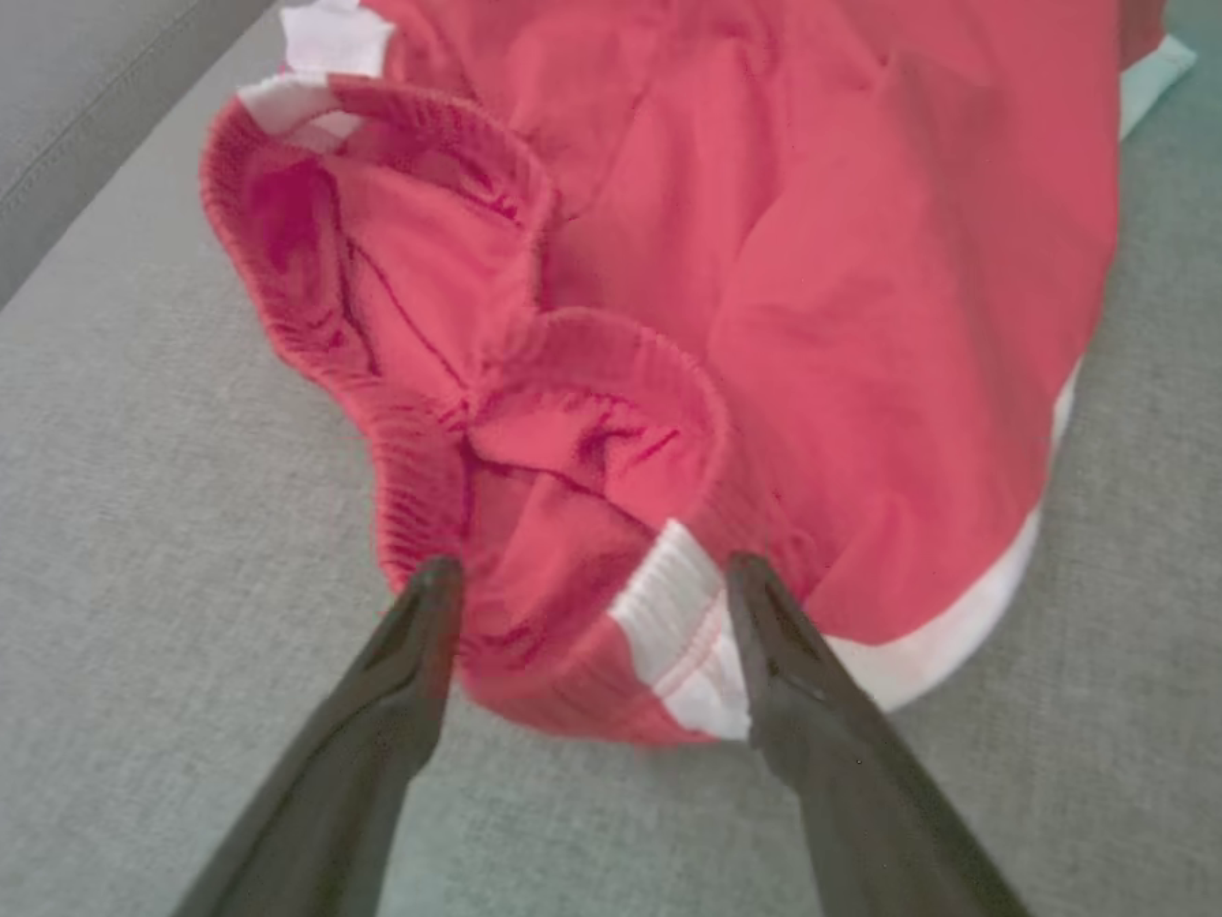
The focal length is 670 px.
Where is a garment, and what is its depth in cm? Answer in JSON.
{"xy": [673, 254], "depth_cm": 16.3}
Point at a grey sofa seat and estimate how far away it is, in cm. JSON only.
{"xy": [78, 612], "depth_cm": 16.3}
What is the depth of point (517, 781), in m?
0.130
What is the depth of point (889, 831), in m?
0.065
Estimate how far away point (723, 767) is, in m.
0.126
